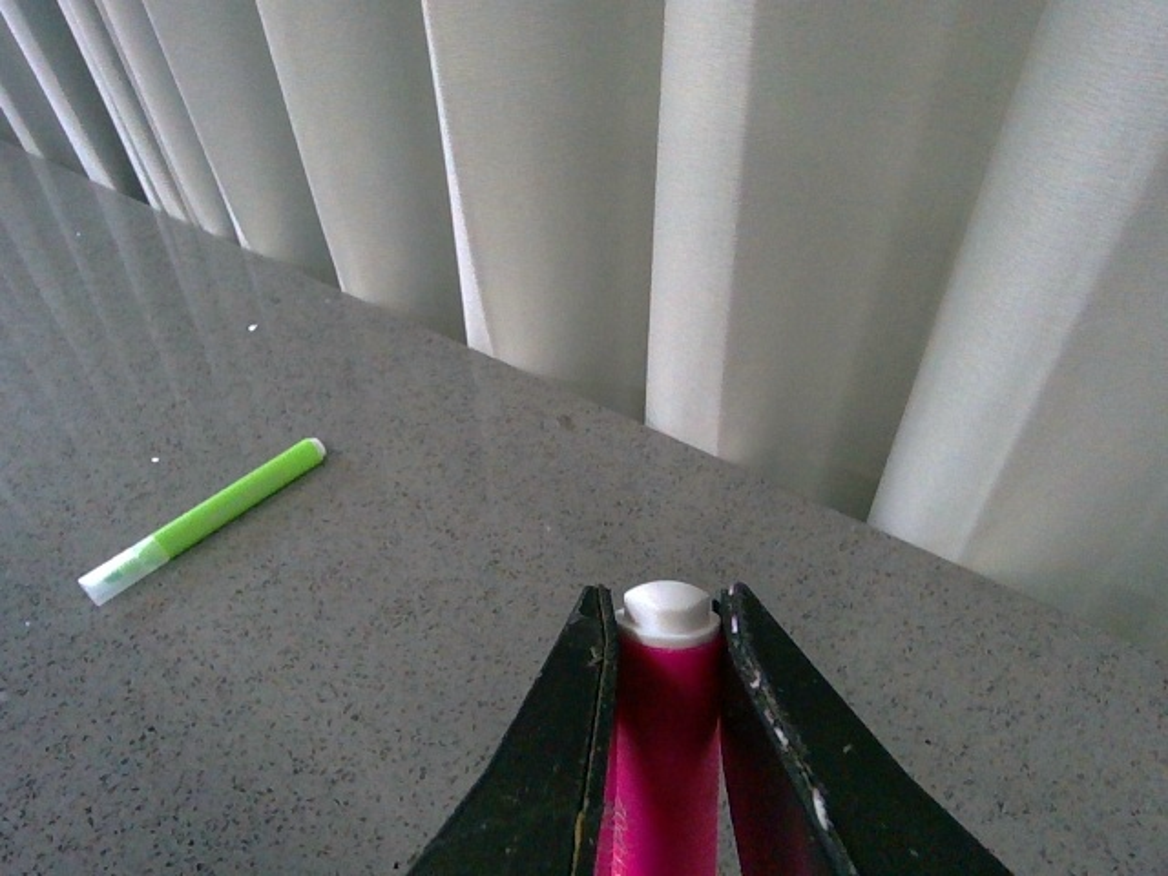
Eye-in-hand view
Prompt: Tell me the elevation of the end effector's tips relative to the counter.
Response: 0.191m.

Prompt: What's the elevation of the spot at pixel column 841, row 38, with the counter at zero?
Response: 0.210m.

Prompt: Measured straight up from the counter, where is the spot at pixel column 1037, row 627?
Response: 0.000m.

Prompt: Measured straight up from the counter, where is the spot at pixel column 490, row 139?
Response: 0.147m.

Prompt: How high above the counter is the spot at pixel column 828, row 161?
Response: 0.163m.

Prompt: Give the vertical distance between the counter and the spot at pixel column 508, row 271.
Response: 0.066m.

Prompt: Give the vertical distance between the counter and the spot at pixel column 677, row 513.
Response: 0.000m.

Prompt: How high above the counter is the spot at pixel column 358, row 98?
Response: 0.148m.

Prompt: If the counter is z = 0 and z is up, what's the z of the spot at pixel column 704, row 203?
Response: 0.148m.

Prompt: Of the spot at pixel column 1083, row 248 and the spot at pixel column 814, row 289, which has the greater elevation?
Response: The spot at pixel column 1083, row 248.

